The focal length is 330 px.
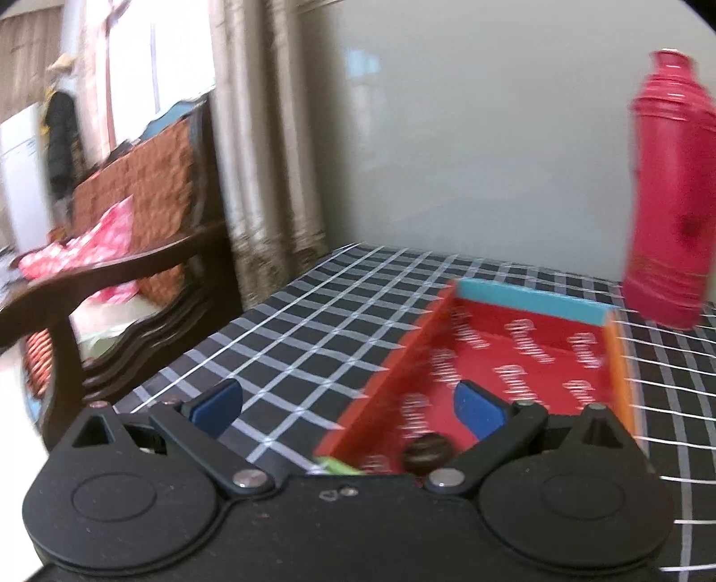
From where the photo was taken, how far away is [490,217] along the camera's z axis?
1.685 ft

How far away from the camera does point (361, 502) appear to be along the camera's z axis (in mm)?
54

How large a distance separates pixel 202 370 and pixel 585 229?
0.57 m

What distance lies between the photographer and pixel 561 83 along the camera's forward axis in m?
0.35

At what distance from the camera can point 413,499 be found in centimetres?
5.4

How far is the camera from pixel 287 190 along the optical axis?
0.60m

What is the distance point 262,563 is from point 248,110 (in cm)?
62.4

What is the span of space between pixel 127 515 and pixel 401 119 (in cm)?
61.8

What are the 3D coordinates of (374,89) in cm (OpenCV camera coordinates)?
(4.4, -39.3, 51.9)

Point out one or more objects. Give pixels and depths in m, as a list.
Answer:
- green strip (340, 466): 0.150 m
- dark round fruit (425, 451): 0.184 m
- shallow red box (514, 353): 0.294 m
- wooden chair (116, 277): 0.485 m

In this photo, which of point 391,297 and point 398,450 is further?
point 391,297

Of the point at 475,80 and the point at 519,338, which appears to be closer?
the point at 519,338

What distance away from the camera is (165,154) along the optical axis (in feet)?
2.29

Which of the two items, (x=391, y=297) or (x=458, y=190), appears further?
(x=458, y=190)

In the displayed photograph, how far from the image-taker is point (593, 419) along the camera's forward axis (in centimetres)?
7.7

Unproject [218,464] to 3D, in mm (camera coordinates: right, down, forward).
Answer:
(-29, 35, 63)

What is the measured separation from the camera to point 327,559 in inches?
1.59

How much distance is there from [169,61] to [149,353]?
112.0cm
